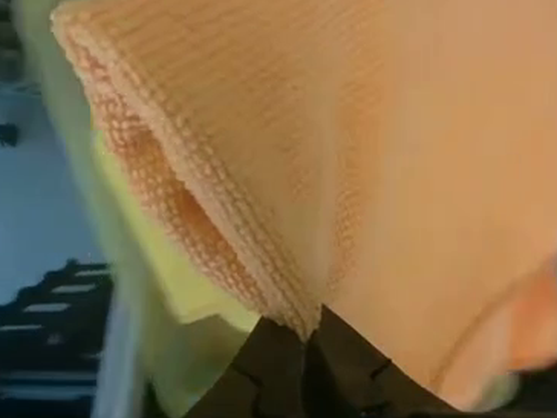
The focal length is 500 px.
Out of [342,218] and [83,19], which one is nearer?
[83,19]

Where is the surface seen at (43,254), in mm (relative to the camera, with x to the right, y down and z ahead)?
(-648, 126, 1319)

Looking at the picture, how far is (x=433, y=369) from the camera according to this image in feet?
0.56

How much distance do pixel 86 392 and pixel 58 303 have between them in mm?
121

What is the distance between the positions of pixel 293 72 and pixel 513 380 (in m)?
0.26

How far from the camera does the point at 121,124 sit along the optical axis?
9.7 centimetres

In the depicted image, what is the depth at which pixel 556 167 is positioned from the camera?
0.22 m

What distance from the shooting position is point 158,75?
89 mm

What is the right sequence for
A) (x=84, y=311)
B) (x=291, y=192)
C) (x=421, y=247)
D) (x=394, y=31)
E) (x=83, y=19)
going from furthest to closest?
(x=84, y=311) → (x=421, y=247) → (x=394, y=31) → (x=291, y=192) → (x=83, y=19)

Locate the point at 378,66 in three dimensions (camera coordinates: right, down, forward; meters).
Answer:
(0.025, -0.036, 0.132)

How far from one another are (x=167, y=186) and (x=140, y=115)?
16 mm

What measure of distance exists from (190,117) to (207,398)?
5.0 centimetres

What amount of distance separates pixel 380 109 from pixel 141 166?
0.214 feet

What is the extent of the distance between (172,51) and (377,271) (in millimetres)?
79

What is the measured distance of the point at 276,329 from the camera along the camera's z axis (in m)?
0.09

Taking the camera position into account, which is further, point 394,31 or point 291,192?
point 394,31

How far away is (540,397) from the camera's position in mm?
285

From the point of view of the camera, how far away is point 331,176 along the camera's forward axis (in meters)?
0.12

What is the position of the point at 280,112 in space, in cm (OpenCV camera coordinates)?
(0.0, -2.0, 10.7)

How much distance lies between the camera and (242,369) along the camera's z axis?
7.2 cm

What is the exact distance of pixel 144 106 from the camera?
0.09 metres

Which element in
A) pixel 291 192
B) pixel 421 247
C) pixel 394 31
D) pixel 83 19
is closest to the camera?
pixel 83 19

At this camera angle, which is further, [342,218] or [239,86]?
[342,218]
